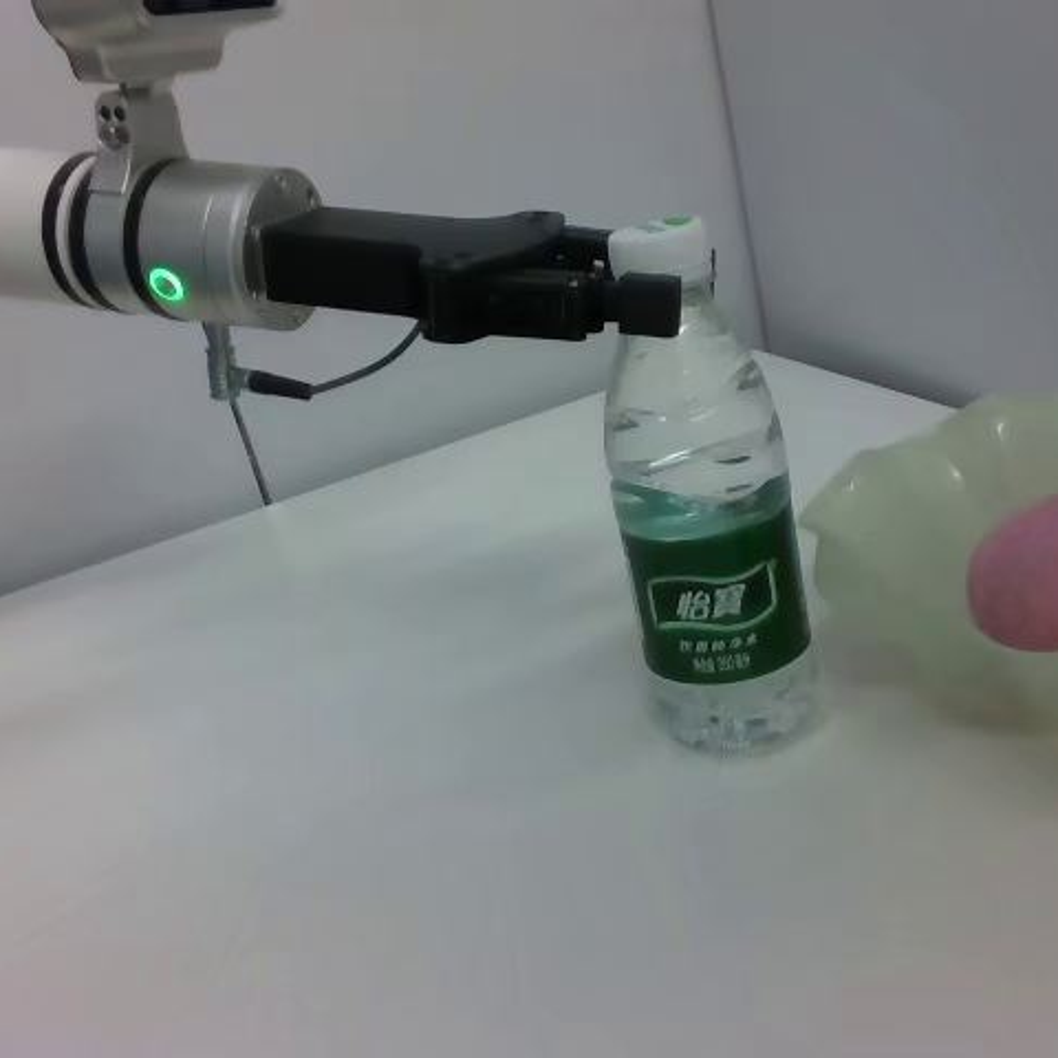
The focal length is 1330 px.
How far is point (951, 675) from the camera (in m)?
0.459
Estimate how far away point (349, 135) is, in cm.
80.4
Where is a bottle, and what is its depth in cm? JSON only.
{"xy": [715, 554], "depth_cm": 42.6}
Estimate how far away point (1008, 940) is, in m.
0.358
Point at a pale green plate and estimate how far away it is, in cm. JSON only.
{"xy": [913, 574], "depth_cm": 52.3}
